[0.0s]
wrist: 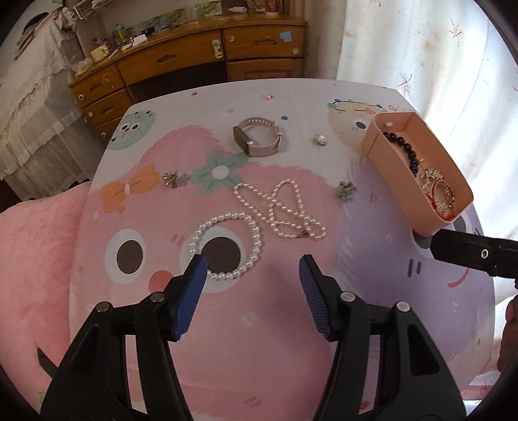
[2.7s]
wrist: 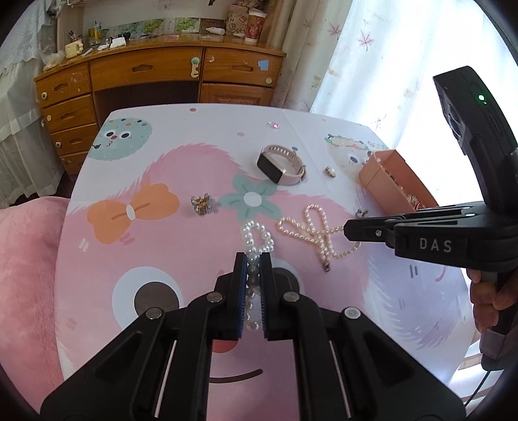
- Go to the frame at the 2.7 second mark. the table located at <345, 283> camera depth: 18.8 centimetres.
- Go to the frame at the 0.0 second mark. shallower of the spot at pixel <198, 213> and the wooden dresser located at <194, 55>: The spot at pixel <198, 213>.
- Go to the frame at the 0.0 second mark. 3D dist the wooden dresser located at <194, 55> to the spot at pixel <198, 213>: 78.6 centimetres.
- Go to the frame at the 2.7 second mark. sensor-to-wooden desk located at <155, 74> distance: 61.3 centimetres.
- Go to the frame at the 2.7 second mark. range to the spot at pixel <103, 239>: 15.9 centimetres.
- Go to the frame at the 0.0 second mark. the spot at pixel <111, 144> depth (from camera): 29.9 centimetres.
